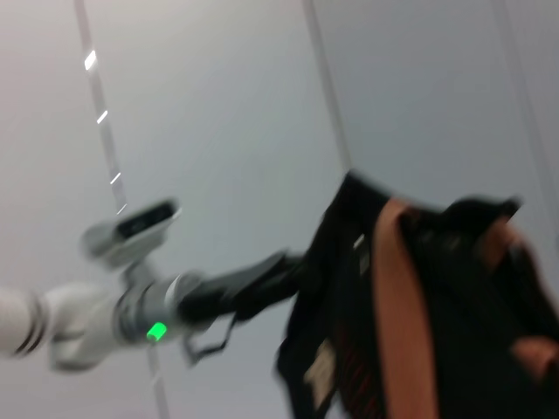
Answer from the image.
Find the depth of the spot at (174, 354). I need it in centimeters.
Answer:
84.5
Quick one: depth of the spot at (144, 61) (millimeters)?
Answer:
887
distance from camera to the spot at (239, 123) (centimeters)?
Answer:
93.4
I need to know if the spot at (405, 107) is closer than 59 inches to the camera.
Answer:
Yes
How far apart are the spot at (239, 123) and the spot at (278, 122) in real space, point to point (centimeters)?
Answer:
7.3
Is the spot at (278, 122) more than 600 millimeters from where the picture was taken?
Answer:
Yes
